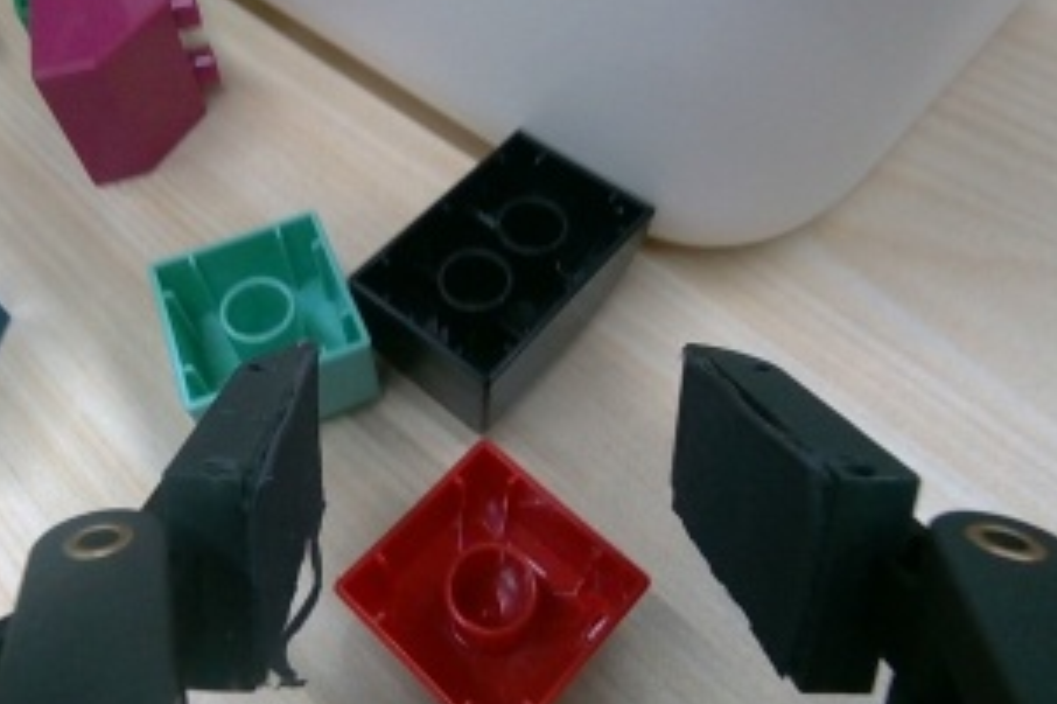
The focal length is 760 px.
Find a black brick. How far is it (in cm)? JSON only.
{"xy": [498, 271], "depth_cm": 13.5}
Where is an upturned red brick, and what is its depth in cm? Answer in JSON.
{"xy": [491, 583], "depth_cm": 11.0}
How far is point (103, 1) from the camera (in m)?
0.16
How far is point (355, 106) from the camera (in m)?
0.19
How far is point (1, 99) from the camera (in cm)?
19.3
